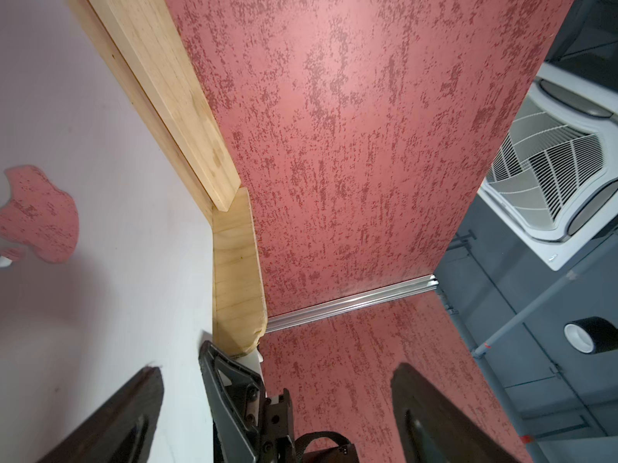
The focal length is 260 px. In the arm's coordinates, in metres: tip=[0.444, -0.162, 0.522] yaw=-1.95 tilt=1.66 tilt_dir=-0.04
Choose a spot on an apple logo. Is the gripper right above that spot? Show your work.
Apple logo: at (36, 216)
Spot straight below the gripper: (103, 423)
Error right in the image: about -0.075 m
Error up in the image: about 0.001 m
Image right, in the arm's axes = (cos(yaw), sin(yaw)) = (cos(-1.95), sin(-1.95)) = (-0.370, -0.929)
Image up, in the arm's axes = (-sin(yaw), cos(yaw)) = (0.929, -0.370)
Move = error right * image right + error up * image up = -0.075 * (-0.370, -0.929) + 0.001 * (0.929, -0.370) = (0.029, 0.069) m
New position = tip + move = (0.444, -0.162) + (0.029, 0.069) = (0.473, -0.093) m
Length of the move = sqrt(0.029^2 + 0.069^2) = 0.075 m
Lined up (within 0.02 m)? 0.075 >= 0.02, so no
